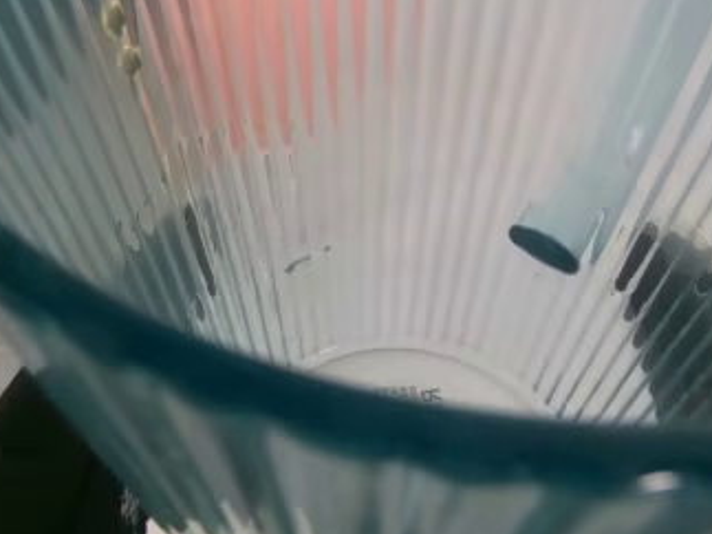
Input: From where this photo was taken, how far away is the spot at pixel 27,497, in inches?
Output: approx. 2.8 inches
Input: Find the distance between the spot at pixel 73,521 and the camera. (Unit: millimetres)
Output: approx. 72 millimetres
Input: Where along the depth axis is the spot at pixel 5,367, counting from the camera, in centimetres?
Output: approx. 33.8 centimetres
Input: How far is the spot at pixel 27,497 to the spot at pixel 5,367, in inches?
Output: approx. 11.7 inches
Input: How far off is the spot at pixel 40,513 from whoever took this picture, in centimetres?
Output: approx. 7.1 centimetres
